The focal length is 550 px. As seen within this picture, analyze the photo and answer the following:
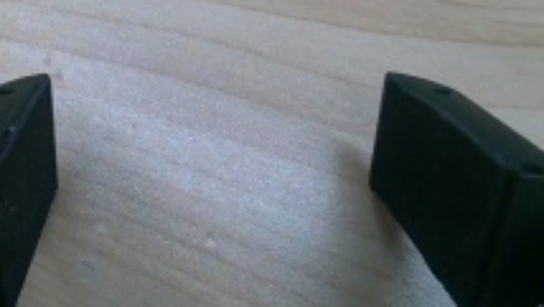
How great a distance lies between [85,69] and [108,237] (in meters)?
0.04

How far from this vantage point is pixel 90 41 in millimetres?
114

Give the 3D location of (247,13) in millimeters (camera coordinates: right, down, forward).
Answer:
(-6, -32, 123)

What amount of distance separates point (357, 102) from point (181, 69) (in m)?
0.04

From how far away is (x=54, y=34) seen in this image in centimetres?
11.4

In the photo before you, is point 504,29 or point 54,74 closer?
point 54,74

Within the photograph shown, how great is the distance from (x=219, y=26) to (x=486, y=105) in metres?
0.06

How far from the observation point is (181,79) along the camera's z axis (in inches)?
4.50

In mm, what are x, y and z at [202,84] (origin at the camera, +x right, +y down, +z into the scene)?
(-15, -14, 115)

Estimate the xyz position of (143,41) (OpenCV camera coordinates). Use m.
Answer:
(-0.028, -0.024, 0.116)

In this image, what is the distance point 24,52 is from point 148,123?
0.106 ft

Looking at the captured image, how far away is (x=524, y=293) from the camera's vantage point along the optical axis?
7.5cm

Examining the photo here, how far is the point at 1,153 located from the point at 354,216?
67 millimetres

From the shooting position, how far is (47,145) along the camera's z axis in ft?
0.27

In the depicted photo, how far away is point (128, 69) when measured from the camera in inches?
4.46

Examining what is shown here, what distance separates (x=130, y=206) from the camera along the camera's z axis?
102mm

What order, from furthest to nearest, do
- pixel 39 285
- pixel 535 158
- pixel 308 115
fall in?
pixel 308 115
pixel 39 285
pixel 535 158

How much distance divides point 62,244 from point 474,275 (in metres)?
0.07

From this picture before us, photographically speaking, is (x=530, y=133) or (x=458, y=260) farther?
(x=530, y=133)

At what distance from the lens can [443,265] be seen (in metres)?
0.08

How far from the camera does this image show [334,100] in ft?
0.39

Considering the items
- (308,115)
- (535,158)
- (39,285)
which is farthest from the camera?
(308,115)
